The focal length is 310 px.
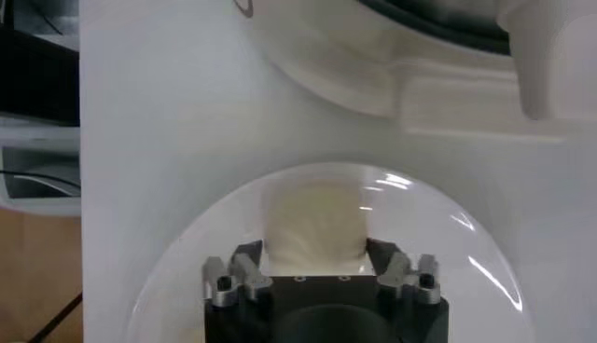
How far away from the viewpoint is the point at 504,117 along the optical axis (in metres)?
0.267

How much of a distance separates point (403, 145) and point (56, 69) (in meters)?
0.709

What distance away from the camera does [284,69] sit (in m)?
0.250

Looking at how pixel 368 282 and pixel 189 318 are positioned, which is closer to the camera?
pixel 368 282

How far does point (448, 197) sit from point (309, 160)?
112 mm

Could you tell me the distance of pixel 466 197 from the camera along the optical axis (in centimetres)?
26.3

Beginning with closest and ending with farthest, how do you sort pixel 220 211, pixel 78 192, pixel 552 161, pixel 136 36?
pixel 220 211
pixel 136 36
pixel 552 161
pixel 78 192

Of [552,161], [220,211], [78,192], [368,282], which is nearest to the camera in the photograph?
[368,282]

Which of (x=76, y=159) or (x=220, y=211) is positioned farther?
(x=76, y=159)

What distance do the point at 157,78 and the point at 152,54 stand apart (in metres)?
0.020

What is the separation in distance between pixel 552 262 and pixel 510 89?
0.157 m

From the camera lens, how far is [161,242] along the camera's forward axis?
0.797ft

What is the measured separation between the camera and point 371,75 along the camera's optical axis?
0.252 metres

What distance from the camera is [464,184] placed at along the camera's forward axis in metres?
0.263

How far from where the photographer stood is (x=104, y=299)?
0.239 m

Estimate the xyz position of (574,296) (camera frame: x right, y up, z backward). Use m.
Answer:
(0.240, -0.105, -0.268)

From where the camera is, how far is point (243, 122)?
250 millimetres

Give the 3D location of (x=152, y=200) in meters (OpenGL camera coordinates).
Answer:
(-0.118, -0.019, -0.243)

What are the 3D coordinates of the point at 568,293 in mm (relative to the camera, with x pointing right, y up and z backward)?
(235, -102, -267)

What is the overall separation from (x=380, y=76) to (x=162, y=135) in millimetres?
183

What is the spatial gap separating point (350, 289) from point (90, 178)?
0.217 metres

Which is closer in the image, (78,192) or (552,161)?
(552,161)

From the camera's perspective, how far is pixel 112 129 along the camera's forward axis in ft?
0.796
